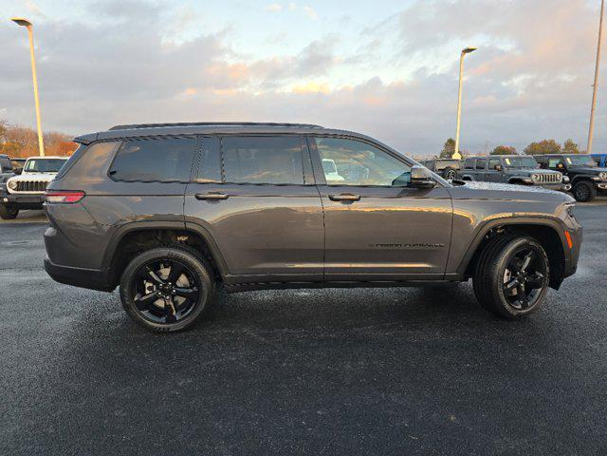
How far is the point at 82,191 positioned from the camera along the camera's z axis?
11.7 ft

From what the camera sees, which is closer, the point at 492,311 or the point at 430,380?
the point at 430,380

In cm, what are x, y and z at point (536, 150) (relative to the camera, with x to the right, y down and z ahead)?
(4417, -1466, 7662)

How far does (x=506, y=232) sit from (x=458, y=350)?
1.41 meters

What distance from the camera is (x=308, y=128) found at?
3.87m

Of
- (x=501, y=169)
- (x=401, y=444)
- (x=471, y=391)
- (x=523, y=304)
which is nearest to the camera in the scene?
(x=401, y=444)

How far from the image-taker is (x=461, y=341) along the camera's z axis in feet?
11.5

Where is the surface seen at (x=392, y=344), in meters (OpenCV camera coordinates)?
(0.76, 0.99, 3.46)

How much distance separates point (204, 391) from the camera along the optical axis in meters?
2.77

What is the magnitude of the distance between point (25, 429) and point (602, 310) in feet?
16.9

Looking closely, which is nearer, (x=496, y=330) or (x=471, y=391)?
(x=471, y=391)

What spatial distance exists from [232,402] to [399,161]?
8.31ft

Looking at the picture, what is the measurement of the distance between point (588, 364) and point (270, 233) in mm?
2723

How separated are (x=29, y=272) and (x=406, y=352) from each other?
18.1ft

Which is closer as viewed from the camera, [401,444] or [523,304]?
[401,444]

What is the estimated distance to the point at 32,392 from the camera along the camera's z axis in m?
2.75

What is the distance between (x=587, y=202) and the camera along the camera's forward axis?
16.4 metres

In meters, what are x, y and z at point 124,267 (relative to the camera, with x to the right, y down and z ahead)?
(-1.70, 0.37, 3.83)

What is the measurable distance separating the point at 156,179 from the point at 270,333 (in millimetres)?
1740

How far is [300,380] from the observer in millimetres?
2898

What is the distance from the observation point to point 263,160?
3.73 meters

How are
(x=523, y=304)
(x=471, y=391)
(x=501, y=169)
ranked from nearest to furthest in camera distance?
1. (x=471, y=391)
2. (x=523, y=304)
3. (x=501, y=169)

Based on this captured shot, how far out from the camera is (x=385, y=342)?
350 cm
